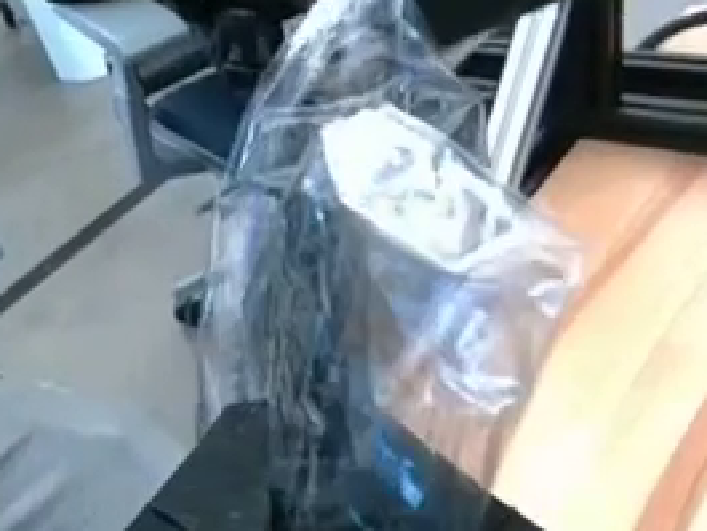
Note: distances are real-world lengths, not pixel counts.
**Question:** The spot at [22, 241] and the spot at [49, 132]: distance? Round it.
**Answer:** 0.6m

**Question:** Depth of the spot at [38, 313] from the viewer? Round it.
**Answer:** 1.9m

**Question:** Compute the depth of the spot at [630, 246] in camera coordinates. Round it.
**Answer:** 0.5m

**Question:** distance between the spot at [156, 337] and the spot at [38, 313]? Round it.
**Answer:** 0.3m

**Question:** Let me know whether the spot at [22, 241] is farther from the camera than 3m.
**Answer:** nope

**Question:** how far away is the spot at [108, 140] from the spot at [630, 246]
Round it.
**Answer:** 2.3m

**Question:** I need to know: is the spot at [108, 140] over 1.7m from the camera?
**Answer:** yep

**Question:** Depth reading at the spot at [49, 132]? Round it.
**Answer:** 2.7m

